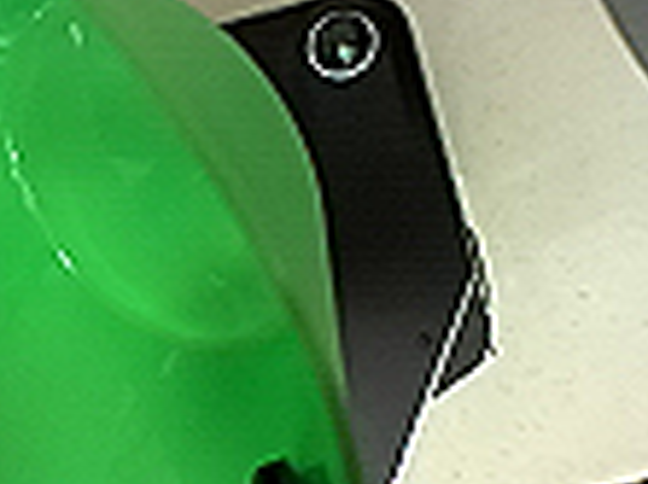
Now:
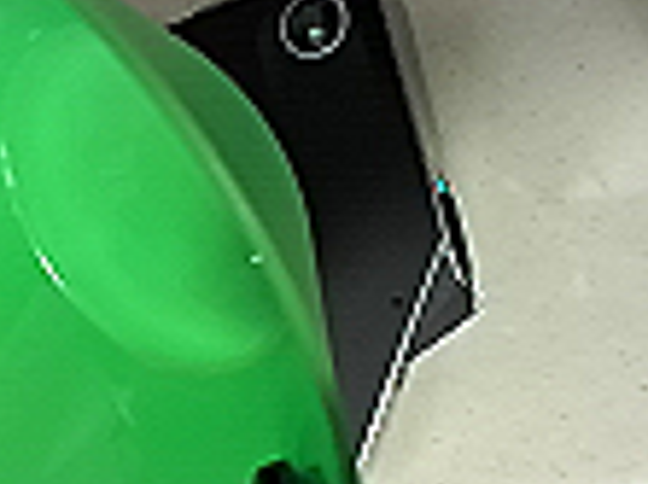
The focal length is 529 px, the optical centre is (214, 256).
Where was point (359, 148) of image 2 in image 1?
[387, 174]
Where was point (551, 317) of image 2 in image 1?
[535, 375]
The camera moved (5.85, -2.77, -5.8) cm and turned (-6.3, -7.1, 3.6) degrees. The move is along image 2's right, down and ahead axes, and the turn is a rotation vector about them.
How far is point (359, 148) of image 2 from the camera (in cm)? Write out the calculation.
Same point in image 1: (387, 174)
Lens distortion: small
With the camera's turn undone = (387, 174) rotated by (6.3, 7.1, -3.6) degrees = (461, 93)
Shift in x = 461 - 359 = 102 px
Pixels from centre = 461 - 214 = 247 px
Depth = (focal length * move right - pixels from centre * move ahead) / shift = (529 * 5.85 - 247 * (-5.8)) / 102 = (3094.65 - (-1432.6)) / 102 = 4527.25 / 102 = 44.4 cm
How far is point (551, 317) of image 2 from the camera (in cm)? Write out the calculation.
Same point in image 1: (535, 375)
Lens distortion: small
With the camera's turn undone = (535, 375) rotated by (6.3, 7.1, -3.6) degrees = (631, 299)
Shift in x = 631 - 551 = 80 px
Pixels from centre = 631 - 214 = 417 px
Depth = (focal length * move right - pixels from centre * move ahead) / shift = (529 * 5.85 - 417 * (-5.8)) / 80 = (3094.65 - (-2418.6)) / 80 = 5513.25 / 80 = 68.9 cm
